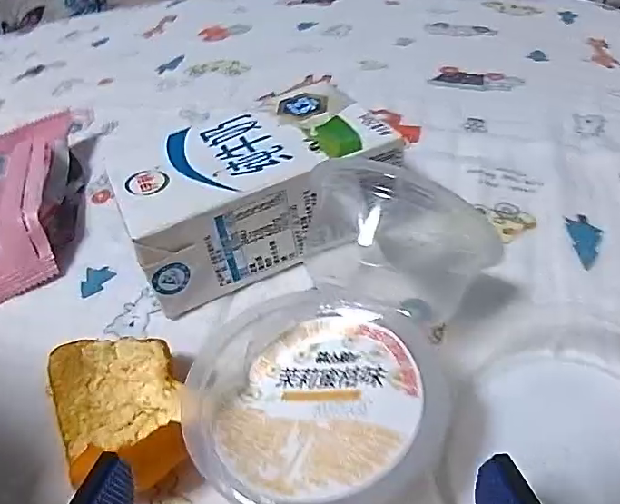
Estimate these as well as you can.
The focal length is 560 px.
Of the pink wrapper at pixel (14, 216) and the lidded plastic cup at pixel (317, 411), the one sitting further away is the pink wrapper.
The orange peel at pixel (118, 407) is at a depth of 15.2 cm.
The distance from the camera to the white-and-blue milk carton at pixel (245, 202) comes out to 19.4 cm.
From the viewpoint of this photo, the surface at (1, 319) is 22.4 cm away.
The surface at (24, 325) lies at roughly 21.9 cm from the camera.
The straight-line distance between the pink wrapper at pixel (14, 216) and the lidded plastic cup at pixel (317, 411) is 17.9 cm.
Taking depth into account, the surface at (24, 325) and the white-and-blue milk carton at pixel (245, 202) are 11.4 cm apart.
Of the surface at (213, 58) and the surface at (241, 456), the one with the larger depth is the surface at (213, 58).
